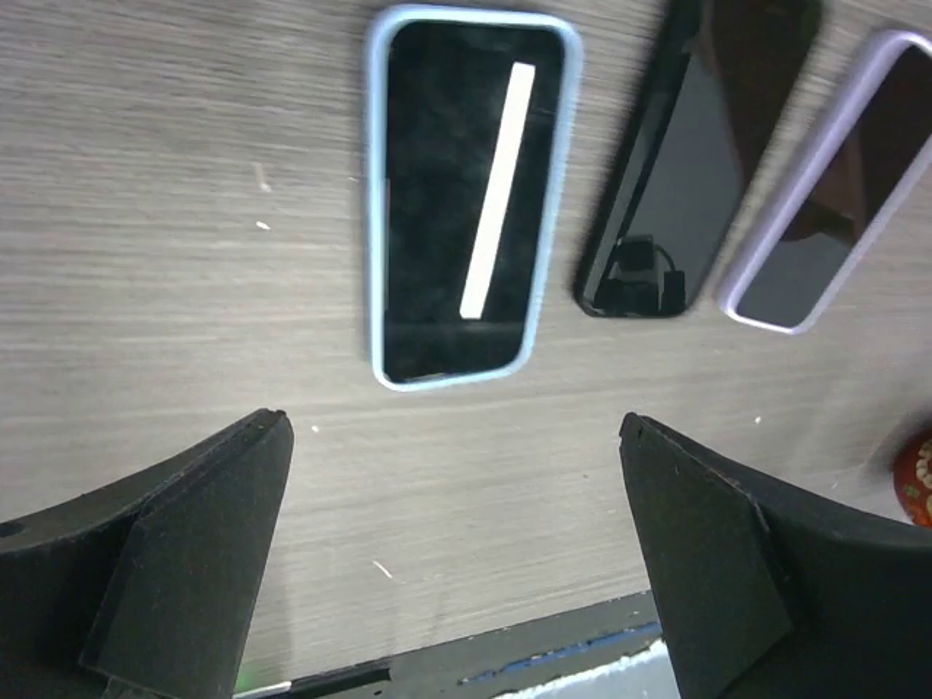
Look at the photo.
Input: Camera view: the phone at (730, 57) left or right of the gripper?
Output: right
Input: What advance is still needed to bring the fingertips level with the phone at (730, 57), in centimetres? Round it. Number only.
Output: 16
